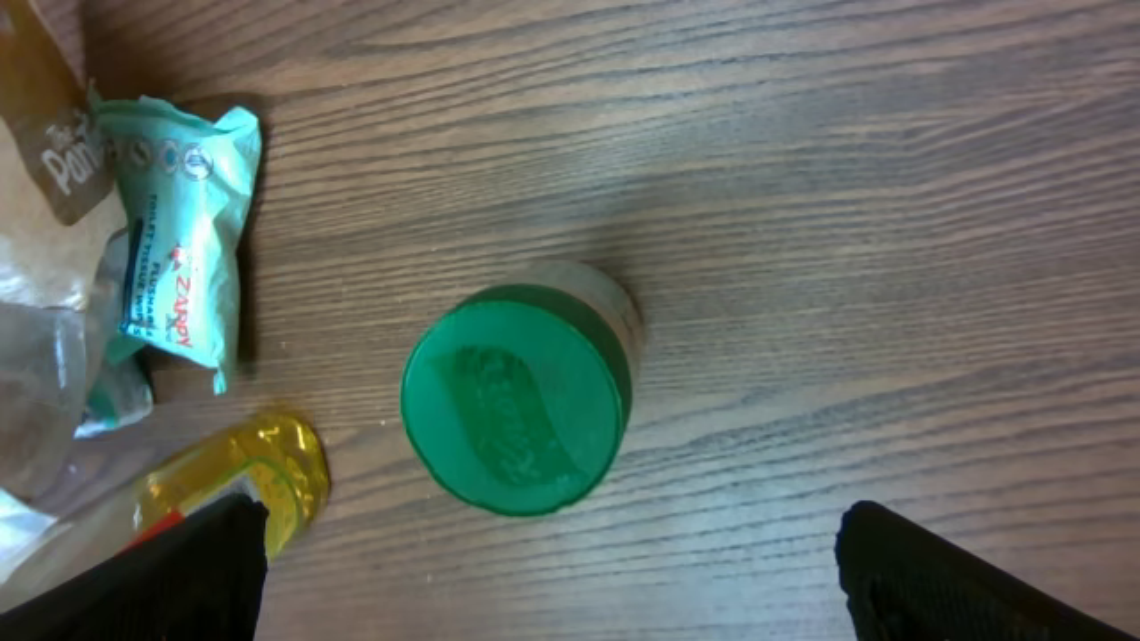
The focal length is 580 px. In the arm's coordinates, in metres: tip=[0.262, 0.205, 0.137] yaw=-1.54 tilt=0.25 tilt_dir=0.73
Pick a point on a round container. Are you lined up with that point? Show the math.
Round container: at (521, 373)
Going straight down, the gripper lands at: (604, 393)
Error right in the image: about -0.023 m
Error up in the image: about 0.005 m
Image right, in the arm's axes = (cos(yaw), sin(yaw)) = (cos(-1.54), sin(-1.54)) = (0.031, -1.000)
Image up, in the arm's axes = (-sin(yaw), cos(yaw)) = (1.000, 0.031)
Move = error right * image right + error up * image up = -0.023 * (0.031, -1.000) + 0.005 * (1.000, 0.031) = (0.004, 0.023) m
New position = tip + move = (0.262, 0.205) + (0.004, 0.023) = (0.266, 0.228) m
Distance to move = sqrt(0.004^2 + 0.023^2) = 0.023 m
Lined up (within 0.02 m)? 0.023 >= 0.02, so no
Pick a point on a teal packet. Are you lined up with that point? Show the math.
Teal packet: at (187, 157)
Going straight down, the gripper lands at: (604, 393)
Error right in the image: about -0.175 m
Error up in the image: about 0.064 m
Image right, in the arm's axes = (cos(yaw), sin(yaw)) = (cos(-1.54), sin(-1.54)) = (0.031, -1.000)
Image up, in the arm's axes = (-sin(yaw), cos(yaw)) = (1.000, 0.031)
Move = error right * image right + error up * image up = -0.175 * (0.031, -1.000) + 0.064 * (1.000, 0.031) = (0.059, 0.177) m
New position = tip + move = (0.262, 0.205) + (0.059, 0.177) = (0.321, 0.382) m
Distance to move = sqrt(0.059^2 + 0.177^2) = 0.187 m
Lined up (within 0.02 m)? 0.187 >= 0.02, so no
